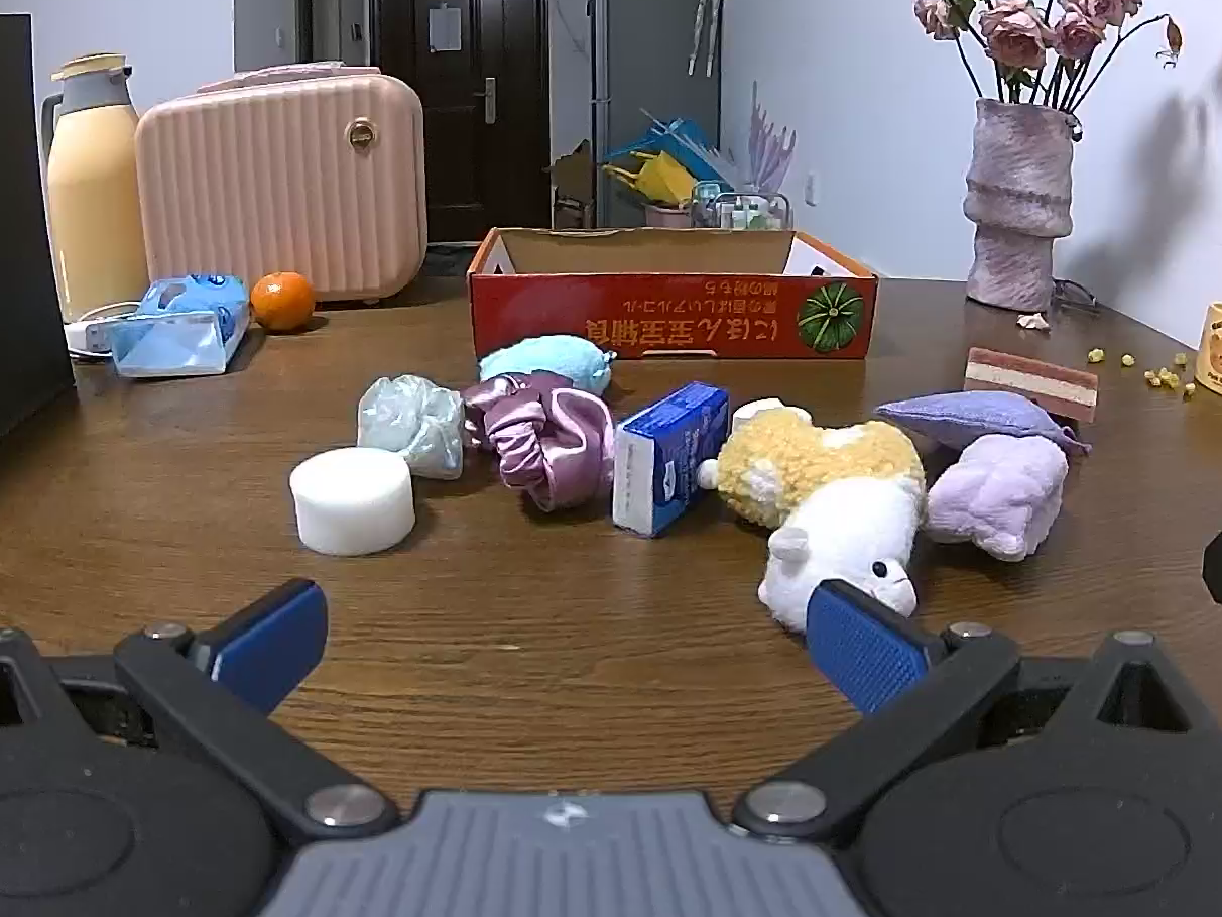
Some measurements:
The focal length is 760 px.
the fridge range from camera:
2973 millimeters.
true length of the blue carton seen at (664,443):
85 millimeters.
the white foam cylinder seen at (351,498) est. width:
57 millimeters.
farther one between the plush toy seen at (776,457) and the red cardboard box:
The red cardboard box.
